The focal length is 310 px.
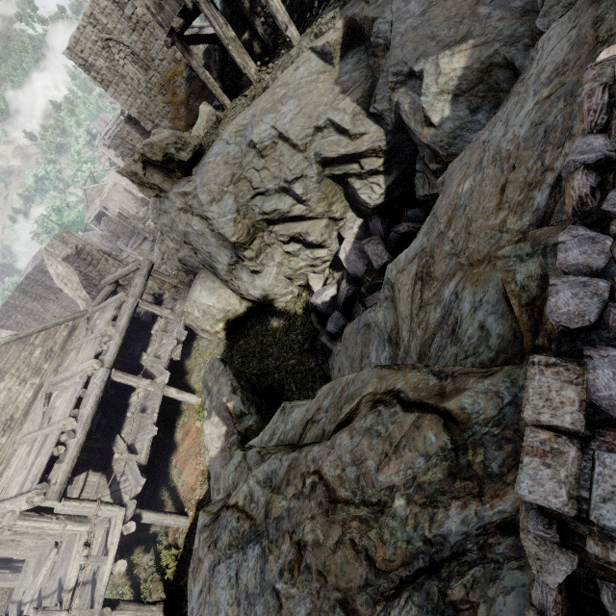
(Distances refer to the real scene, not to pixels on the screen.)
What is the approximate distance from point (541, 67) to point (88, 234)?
63546mm

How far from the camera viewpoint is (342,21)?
8945 mm

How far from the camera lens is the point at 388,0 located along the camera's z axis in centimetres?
767

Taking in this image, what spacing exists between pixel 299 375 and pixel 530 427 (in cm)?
1011

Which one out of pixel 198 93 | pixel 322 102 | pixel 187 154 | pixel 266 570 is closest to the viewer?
pixel 266 570

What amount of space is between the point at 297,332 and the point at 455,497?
1037 centimetres

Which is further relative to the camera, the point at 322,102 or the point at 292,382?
the point at 292,382

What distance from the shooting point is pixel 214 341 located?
16.1 metres

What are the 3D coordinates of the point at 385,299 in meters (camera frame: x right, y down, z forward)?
(1.25, -0.13, 4.97)

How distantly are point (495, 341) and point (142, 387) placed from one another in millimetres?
13763

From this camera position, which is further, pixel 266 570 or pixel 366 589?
pixel 266 570

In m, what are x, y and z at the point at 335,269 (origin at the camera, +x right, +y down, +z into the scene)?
(0.99, -1.37, 11.12)

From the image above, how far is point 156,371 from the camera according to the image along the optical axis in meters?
13.8

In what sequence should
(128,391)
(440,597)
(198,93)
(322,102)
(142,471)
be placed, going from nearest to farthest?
1. (440,597)
2. (322,102)
3. (142,471)
4. (128,391)
5. (198,93)

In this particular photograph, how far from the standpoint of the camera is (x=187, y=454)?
1327 centimetres

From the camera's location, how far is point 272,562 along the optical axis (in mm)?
2094

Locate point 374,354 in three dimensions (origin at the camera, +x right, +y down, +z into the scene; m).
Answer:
(1.11, 0.77, 5.11)

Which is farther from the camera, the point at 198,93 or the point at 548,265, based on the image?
the point at 198,93

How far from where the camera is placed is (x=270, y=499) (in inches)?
94.4

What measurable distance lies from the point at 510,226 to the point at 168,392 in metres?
14.1

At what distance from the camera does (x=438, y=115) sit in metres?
6.60

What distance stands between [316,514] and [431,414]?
100 cm

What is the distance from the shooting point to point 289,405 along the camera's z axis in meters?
3.51
